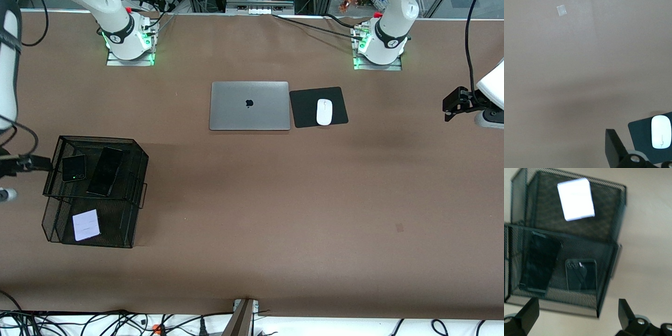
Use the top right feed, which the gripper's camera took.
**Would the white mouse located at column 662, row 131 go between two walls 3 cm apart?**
no

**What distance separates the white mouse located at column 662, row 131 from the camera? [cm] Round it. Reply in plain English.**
54 cm, roughly.

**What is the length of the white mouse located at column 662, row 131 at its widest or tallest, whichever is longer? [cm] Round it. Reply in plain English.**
I make the white mouse located at column 662, row 131 about 11 cm.

